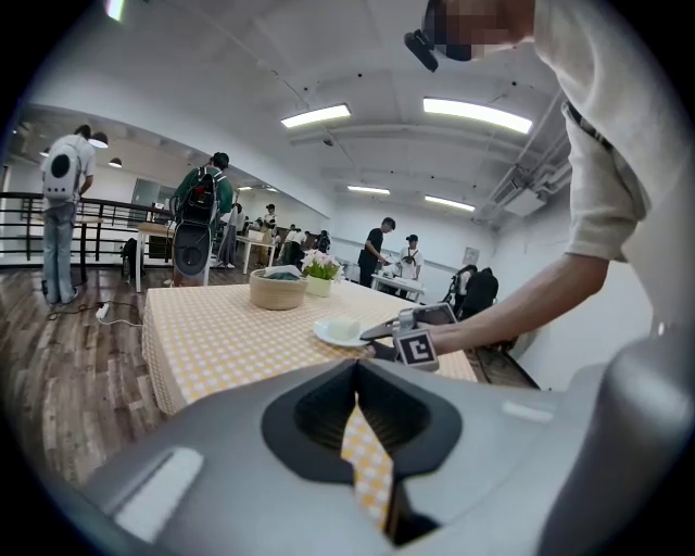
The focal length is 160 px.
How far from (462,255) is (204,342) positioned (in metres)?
5.43

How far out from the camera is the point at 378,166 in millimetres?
3659

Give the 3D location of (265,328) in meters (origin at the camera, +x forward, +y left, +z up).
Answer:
(0.334, 0.190, -0.113)

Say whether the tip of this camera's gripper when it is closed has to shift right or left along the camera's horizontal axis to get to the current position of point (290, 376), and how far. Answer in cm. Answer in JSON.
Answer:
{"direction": "left", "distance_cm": 3.9}

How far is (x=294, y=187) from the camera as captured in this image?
3.92 meters

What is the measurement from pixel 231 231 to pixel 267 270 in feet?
10.00

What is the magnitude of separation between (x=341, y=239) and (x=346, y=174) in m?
2.07

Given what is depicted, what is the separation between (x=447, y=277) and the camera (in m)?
4.41

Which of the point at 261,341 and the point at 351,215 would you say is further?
the point at 351,215

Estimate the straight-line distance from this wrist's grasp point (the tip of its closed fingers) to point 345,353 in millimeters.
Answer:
247

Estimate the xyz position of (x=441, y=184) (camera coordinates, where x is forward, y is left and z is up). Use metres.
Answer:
(3.493, -2.293, 2.386)

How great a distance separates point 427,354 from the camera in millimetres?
218

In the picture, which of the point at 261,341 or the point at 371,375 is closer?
the point at 371,375

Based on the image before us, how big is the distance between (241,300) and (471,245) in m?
5.49

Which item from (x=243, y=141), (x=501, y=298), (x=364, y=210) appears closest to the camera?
(x=243, y=141)

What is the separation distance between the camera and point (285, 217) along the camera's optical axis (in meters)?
4.79

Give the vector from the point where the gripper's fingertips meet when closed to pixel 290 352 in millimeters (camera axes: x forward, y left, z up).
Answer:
(173, 121, -87)

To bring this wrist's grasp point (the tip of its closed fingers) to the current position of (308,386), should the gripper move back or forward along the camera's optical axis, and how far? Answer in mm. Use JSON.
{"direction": "back", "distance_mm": 42}

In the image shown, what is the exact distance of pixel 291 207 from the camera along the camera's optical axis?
474.5cm

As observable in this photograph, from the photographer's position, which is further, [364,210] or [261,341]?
[364,210]

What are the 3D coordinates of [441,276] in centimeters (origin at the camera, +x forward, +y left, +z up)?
(447.3, -268.0, 5.6)

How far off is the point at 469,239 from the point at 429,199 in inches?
78.36

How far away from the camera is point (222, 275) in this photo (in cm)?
259.6

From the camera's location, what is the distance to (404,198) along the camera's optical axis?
177.72 inches

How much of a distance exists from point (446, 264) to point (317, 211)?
171.41 inches

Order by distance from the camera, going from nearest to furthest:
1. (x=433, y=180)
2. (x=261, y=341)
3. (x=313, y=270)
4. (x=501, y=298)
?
(x=261, y=341)
(x=313, y=270)
(x=501, y=298)
(x=433, y=180)

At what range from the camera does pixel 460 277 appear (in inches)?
118.70
